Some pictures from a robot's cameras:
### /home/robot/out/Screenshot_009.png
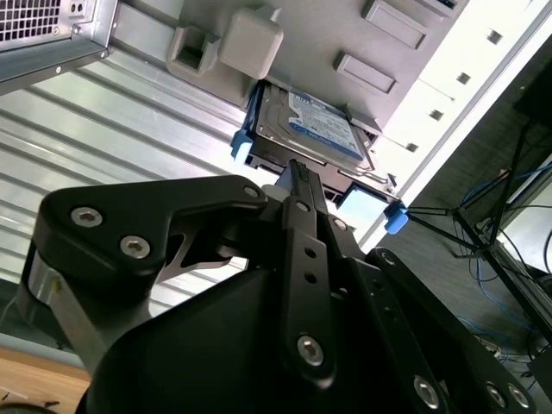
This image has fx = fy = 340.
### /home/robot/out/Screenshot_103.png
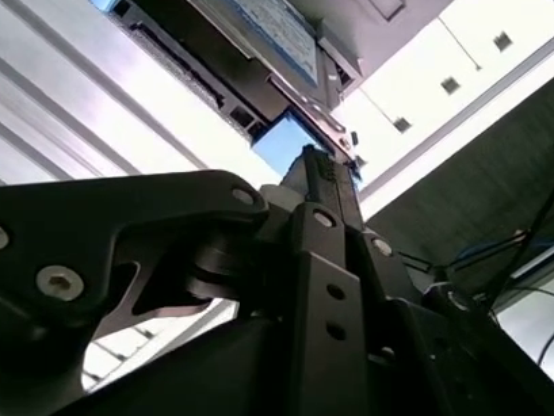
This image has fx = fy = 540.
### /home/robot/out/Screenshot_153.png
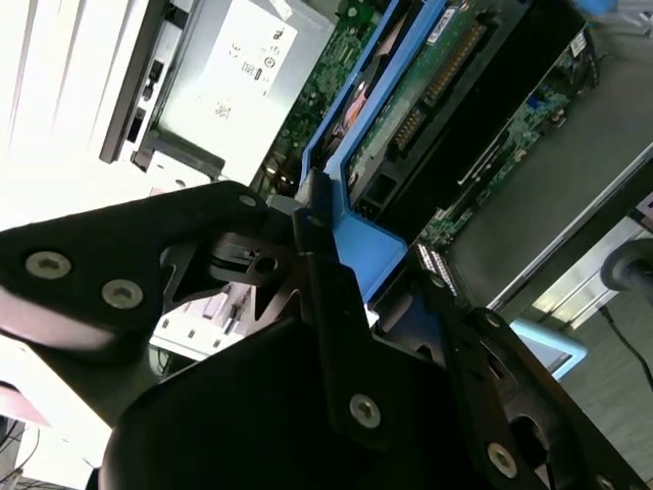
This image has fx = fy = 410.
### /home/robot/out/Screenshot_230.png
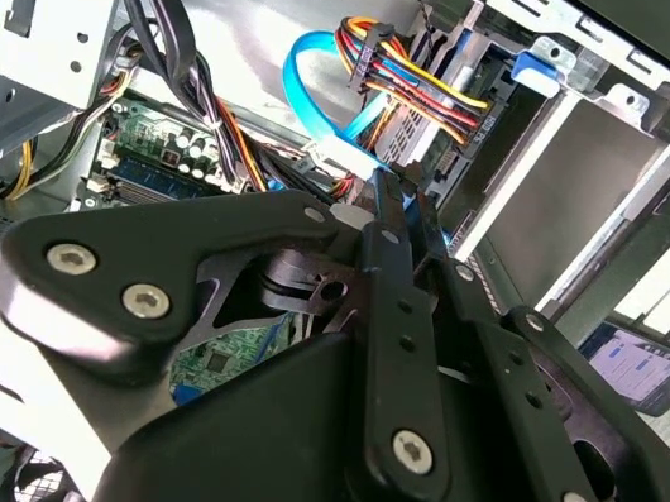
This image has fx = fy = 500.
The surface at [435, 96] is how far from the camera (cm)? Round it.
18 cm.

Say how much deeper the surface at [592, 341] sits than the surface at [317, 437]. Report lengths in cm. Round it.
36 cm.

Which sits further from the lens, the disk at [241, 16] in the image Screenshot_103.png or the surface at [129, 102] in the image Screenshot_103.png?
The surface at [129, 102] in the image Screenshot_103.png.

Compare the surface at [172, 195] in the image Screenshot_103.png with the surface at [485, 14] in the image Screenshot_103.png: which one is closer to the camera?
The surface at [172, 195] in the image Screenshot_103.png.

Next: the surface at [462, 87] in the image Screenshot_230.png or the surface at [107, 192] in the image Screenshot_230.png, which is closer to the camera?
The surface at [462, 87] in the image Screenshot_230.png.

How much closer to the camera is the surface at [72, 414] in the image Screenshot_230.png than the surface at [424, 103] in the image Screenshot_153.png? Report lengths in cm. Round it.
5 cm.

